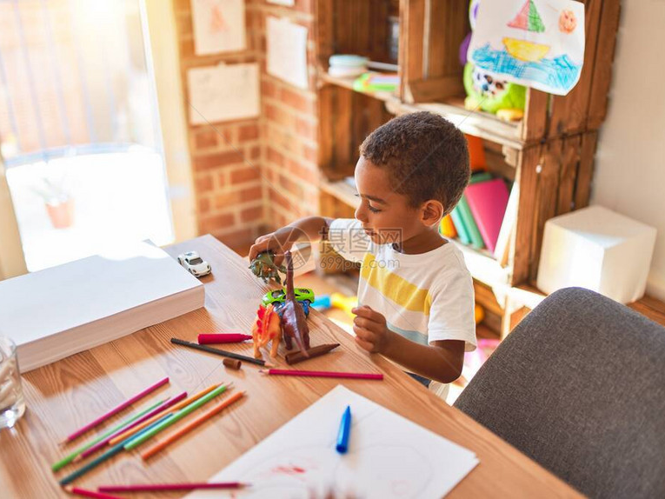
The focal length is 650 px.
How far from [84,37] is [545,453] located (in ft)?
7.07

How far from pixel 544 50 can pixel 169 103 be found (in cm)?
154

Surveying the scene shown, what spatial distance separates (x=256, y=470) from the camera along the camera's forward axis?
0.76 metres

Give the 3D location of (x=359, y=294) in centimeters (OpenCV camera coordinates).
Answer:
(5, 9, 130)

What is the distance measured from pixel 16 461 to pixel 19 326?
25cm

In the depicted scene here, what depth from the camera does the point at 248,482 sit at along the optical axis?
742mm

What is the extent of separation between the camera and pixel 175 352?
0.97 metres

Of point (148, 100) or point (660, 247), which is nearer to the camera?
point (660, 247)

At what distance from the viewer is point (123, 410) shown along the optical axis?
859mm

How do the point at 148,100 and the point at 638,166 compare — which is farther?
the point at 148,100

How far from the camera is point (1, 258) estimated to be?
7.69ft

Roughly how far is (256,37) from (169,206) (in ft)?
2.53

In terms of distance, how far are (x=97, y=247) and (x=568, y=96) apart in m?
1.84

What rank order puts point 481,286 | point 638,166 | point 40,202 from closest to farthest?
point 638,166, point 481,286, point 40,202

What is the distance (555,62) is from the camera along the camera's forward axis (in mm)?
1425

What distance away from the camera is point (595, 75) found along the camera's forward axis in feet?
5.28

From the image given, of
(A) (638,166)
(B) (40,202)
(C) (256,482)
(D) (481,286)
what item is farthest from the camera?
(B) (40,202)

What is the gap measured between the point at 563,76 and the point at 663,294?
0.67 m

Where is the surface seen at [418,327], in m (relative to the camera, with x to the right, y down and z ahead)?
(0.16, 0.14, 1.17)

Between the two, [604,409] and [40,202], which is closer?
[604,409]

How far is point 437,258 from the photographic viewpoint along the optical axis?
1140 millimetres

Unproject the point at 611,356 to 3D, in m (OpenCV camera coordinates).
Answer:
(0.37, 0.14, 0.87)

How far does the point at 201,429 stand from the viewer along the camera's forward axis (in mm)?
826
